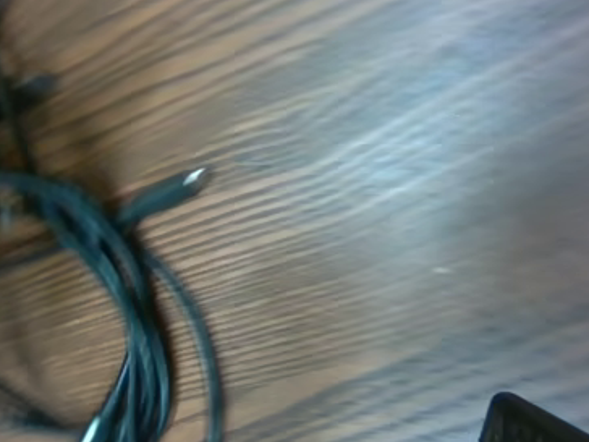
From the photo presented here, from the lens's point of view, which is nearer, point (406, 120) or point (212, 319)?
point (406, 120)

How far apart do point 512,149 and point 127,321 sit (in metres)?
0.157

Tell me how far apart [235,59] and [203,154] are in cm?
3.8

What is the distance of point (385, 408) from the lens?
0.189 m

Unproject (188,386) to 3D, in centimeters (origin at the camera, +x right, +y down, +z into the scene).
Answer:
(-4.4, 6.8, 21.1)

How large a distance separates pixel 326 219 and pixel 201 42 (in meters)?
0.084

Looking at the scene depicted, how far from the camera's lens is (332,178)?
0.190 metres

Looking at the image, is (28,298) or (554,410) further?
(28,298)

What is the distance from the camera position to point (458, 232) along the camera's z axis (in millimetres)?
179

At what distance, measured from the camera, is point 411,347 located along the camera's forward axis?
7.29 inches

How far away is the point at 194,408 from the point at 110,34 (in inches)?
6.26

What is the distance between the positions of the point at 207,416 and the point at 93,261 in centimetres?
8.1

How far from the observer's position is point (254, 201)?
0.199 m

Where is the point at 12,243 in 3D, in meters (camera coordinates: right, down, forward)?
(-0.134, 0.011, 0.235)

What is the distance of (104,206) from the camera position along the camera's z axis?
0.716 feet

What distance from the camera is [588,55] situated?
16.6cm

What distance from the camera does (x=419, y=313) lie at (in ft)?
0.603

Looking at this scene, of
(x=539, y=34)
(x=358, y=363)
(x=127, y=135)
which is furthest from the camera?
(x=127, y=135)

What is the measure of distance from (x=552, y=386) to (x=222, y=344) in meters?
0.113

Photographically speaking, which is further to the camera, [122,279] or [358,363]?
[122,279]

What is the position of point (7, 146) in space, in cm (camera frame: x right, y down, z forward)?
(-13.4, -3.5, 23.2)

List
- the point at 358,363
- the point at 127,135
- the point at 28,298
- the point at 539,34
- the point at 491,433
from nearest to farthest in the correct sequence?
1. the point at 491,433
2. the point at 539,34
3. the point at 358,363
4. the point at 127,135
5. the point at 28,298

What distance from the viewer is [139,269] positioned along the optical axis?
0.704 feet
